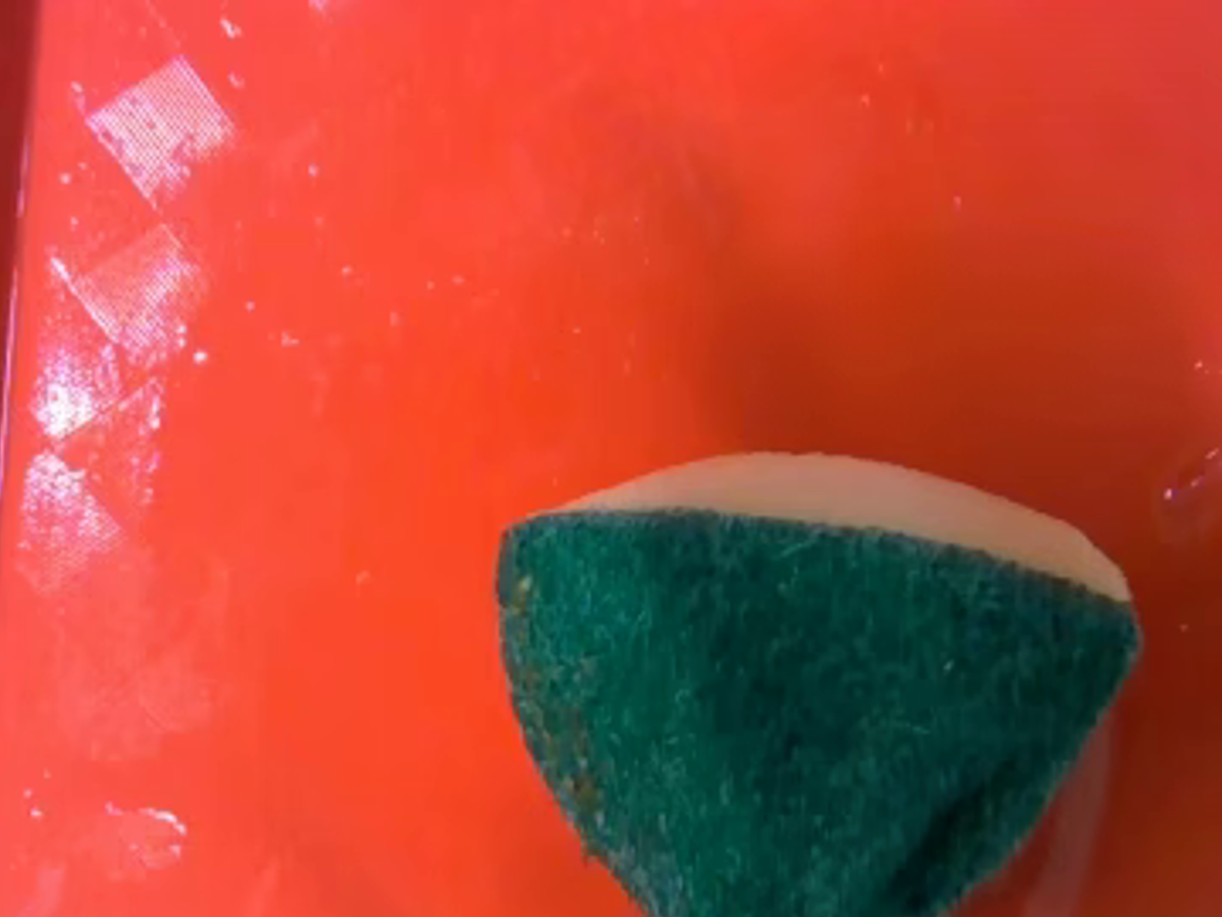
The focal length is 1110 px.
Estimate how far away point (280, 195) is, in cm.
12.4
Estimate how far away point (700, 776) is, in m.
0.081
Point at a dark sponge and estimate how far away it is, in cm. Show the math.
Location: (816, 694)
Edge pixels: (533, 755), (1039, 811)
Apparent size = sqrt((1039 - 533)**2 + (811 - 755)**2) = 509 px
True size ~ 4.1 cm
Depth = focal length * true size / apparent size = 1110 * 4.1 / 509 = 8.9 cm
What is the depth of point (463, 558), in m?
0.137
